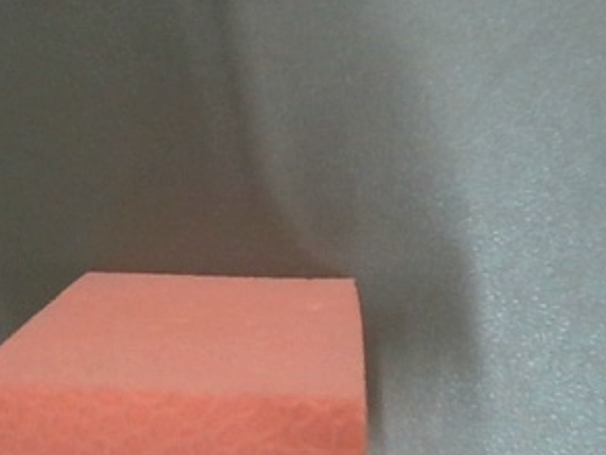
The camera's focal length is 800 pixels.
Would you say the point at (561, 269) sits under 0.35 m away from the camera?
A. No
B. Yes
B. Yes

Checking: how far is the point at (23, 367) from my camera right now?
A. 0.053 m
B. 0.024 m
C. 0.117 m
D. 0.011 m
C. 0.117 m

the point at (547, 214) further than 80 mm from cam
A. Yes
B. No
A. Yes

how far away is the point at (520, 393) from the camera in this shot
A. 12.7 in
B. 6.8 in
B. 6.8 in

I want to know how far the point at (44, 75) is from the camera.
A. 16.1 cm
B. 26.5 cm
A. 16.1 cm

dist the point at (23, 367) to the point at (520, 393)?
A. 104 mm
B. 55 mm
A. 104 mm

